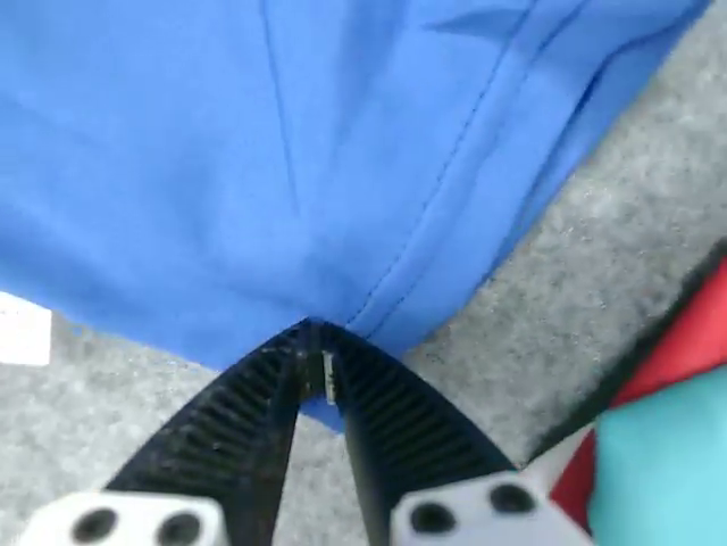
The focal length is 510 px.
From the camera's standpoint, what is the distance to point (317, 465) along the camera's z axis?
16.0cm

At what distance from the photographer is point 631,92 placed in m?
0.116

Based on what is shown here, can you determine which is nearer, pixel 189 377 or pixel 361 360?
pixel 361 360

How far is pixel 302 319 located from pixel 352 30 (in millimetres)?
70

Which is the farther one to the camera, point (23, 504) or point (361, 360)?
point (23, 504)

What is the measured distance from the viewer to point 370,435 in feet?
0.312

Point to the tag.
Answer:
[23,329]

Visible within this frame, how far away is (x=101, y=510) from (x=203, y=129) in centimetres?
8.0

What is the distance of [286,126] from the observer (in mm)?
119

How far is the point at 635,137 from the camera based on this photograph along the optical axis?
0.404ft

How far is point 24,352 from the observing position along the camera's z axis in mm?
145

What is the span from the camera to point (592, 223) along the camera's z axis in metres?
0.131

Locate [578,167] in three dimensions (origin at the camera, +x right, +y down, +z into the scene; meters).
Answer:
(0.054, -0.024, 0.126)

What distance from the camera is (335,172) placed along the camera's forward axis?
4.84 inches

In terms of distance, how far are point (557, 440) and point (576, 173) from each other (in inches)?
3.23

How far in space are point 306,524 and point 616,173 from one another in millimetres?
140

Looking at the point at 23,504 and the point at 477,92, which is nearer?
the point at 477,92

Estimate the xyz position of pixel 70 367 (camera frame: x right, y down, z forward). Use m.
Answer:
(-0.081, 0.029, 0.147)
